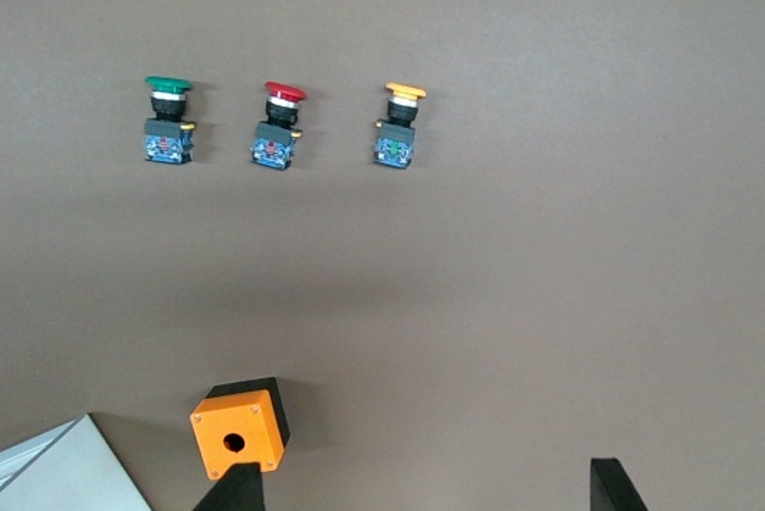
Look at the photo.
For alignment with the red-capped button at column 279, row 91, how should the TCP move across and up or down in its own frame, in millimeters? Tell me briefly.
Shift 157 millimeters left and 181 millimeters up.
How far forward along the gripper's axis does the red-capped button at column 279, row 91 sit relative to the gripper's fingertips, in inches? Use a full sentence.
Along the gripper's pointing direction, the red-capped button at column 279, row 91 lies ahead of the fingertips by 14.8 inches.
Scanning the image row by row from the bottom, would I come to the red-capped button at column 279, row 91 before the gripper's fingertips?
No.
